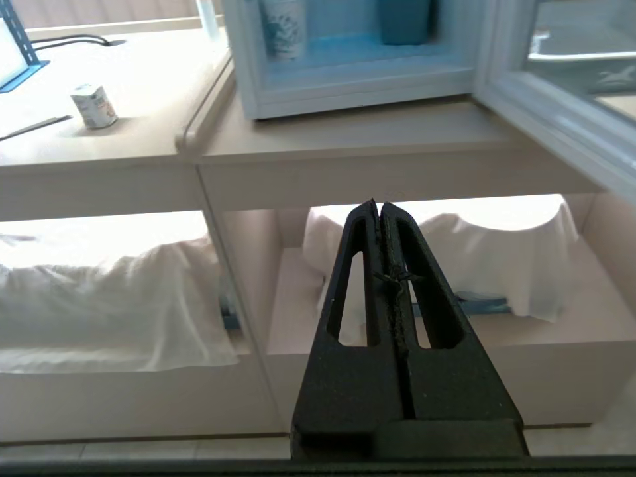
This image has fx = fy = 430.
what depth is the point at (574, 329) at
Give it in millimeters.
approx. 897 mm
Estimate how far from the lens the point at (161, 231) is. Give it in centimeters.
approx. 93.8 cm
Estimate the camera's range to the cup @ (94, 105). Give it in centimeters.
approx. 67.7 cm
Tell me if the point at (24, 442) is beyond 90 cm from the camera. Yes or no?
yes
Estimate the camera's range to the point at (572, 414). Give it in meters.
approx. 1.081 m
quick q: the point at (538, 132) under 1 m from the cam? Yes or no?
yes
